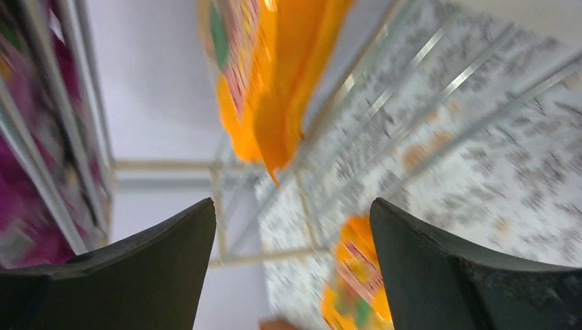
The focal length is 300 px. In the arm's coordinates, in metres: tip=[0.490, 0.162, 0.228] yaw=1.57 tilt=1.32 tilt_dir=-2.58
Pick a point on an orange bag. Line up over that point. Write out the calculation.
Orange bag: at (255, 75)
Spot straight below the gripper: (533, 199)
Error right in the picture ≈ -0.001 m
Error up in the picture ≈ 0.064 m
Picture right, in the arm's axes = (cos(yaw), sin(yaw)) = (cos(1.57), sin(1.57)) = (0.001, 1.000)
Picture up, in the arm's axes = (-sin(yaw), cos(yaw)) = (-1.000, 0.001)
Move = error right × picture right + error up × picture up = -0.001 × (0.001, 1.000) + 0.064 × (-1.000, 0.001) = (-0.064, -0.001) m
Target = tip + move = (0.490, 0.162) + (-0.064, -0.001) = (0.426, 0.161) m
Distance to move = √((-0.064)² + (-0.001)²) = 0.064 m
Lined up already (within 0.02 m)? 0.064 ≥ 0.02, so no
